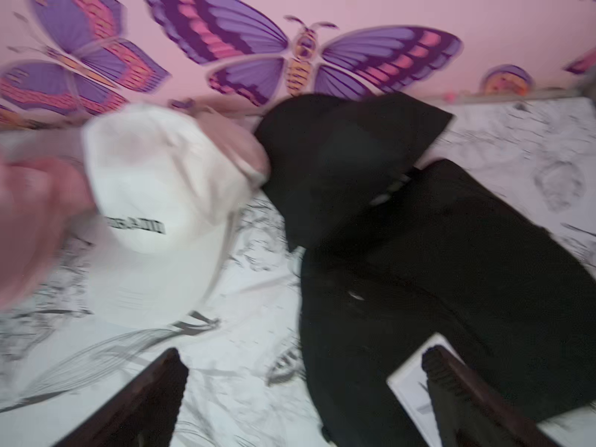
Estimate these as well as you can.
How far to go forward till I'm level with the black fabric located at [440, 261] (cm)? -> Roughly 10.0 centimeters.
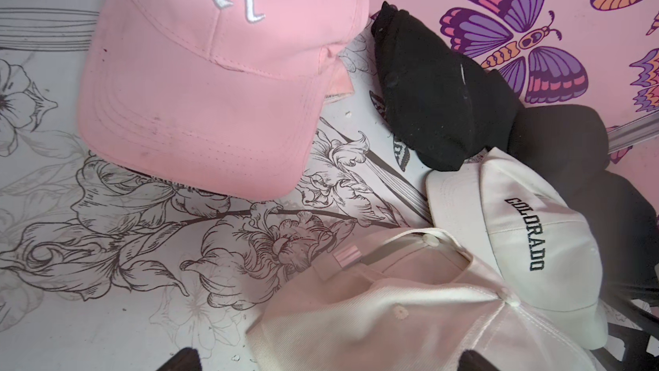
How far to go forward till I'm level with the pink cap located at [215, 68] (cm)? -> Roughly 12.5 centimeters.
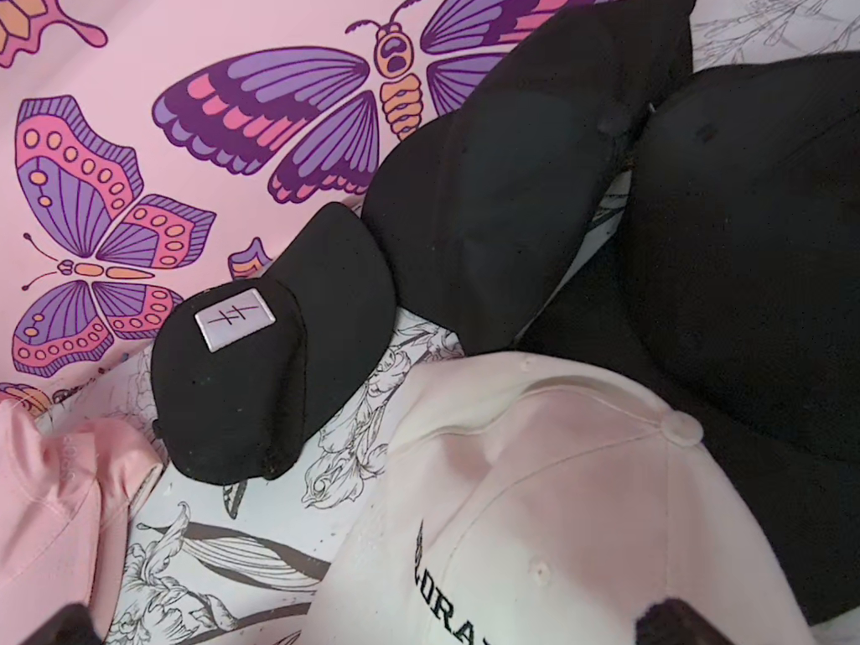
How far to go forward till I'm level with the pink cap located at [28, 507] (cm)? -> Roughly 24.2 centimeters.
